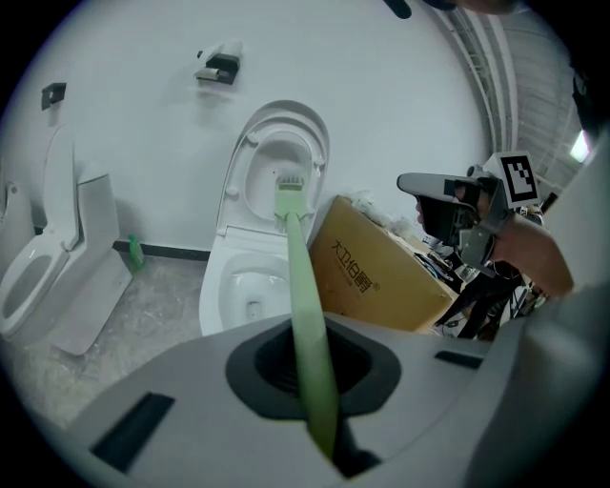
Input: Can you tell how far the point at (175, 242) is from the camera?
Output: 0.687 m.
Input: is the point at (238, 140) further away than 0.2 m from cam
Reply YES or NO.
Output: YES.
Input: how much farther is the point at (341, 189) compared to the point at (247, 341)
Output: 0.794 m.
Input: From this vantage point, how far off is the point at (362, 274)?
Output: 0.615 m.
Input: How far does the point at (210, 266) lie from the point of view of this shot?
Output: 0.381 m.
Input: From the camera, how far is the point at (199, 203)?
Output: 0.628 m.
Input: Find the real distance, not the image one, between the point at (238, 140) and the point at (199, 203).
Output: 0.433 m.
